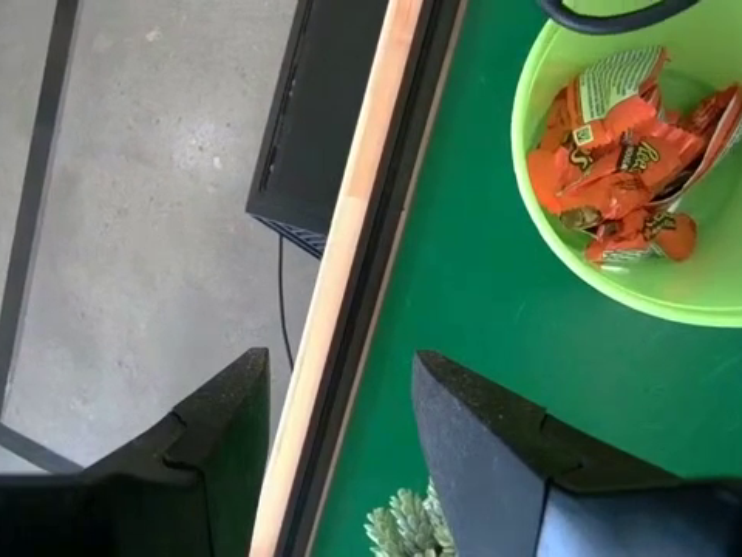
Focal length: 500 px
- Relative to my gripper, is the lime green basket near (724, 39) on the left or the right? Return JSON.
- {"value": "right"}
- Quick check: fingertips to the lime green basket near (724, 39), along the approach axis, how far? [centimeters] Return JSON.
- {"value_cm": 16.3}
